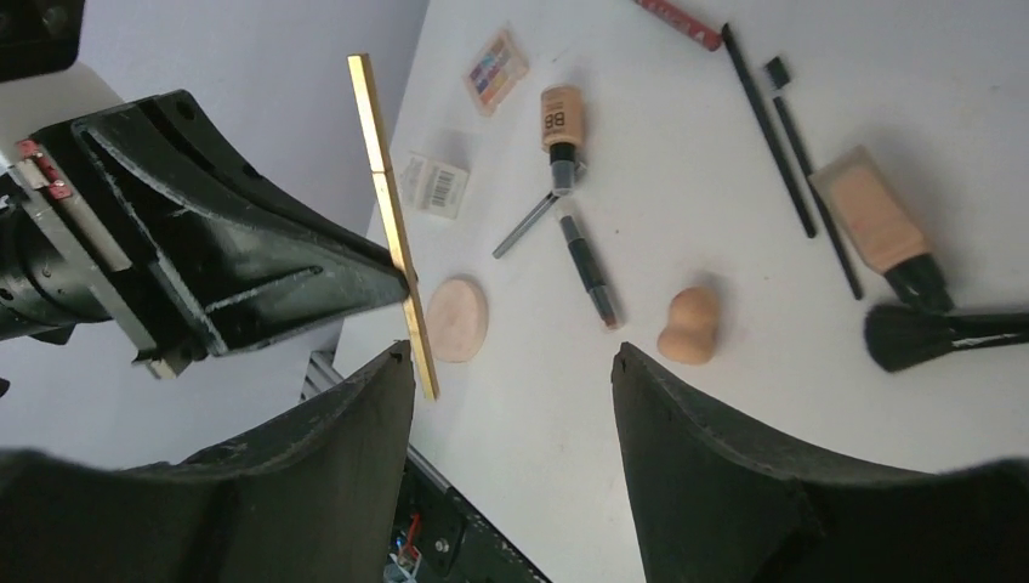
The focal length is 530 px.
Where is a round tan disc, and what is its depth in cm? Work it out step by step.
Pixel: (455, 318)
Edge pixels: (456, 278), (456, 362)
Span in the image = 362 − 278 = 84 px
Actual span ≈ 8.9 cm
Distance = focal length × actual span ÷ span in the image = 530 × 8.9 ÷ 84 = 56.2 cm
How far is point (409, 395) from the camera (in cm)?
14.0
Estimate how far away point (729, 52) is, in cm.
38.0
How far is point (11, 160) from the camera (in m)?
0.17
